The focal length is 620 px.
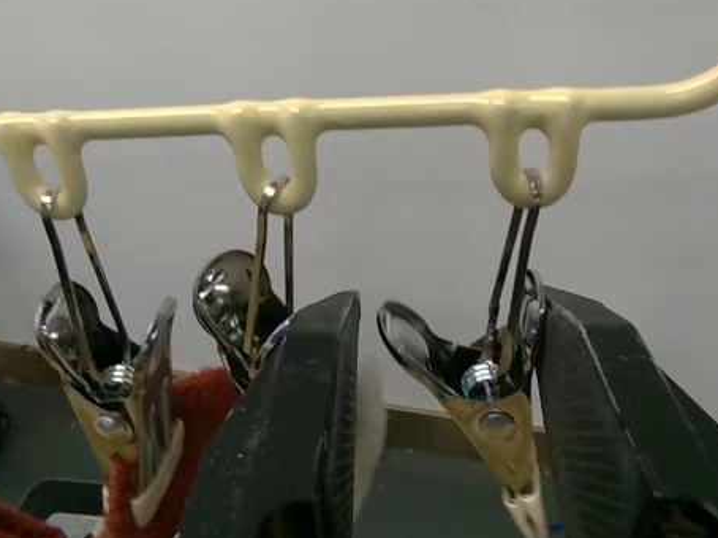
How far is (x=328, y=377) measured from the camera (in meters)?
0.074

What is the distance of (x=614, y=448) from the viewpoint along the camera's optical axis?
67 millimetres

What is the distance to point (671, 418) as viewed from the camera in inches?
2.64

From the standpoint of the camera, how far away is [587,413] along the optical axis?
0.247ft

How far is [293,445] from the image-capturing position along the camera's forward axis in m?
0.065

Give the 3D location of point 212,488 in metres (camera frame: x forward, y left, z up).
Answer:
(0.063, 0.015, -0.022)

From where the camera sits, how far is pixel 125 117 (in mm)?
139

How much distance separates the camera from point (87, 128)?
0.142m

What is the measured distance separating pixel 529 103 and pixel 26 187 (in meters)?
0.125

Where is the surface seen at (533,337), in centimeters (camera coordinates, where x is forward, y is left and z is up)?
(10.0, -2.9, -1.1)

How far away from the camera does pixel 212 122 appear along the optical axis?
12.1 cm

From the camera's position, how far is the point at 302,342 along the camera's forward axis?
0.082 metres

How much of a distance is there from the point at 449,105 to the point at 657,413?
0.203ft

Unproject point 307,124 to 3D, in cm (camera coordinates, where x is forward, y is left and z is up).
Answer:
(11.4, 1.0, 2.7)
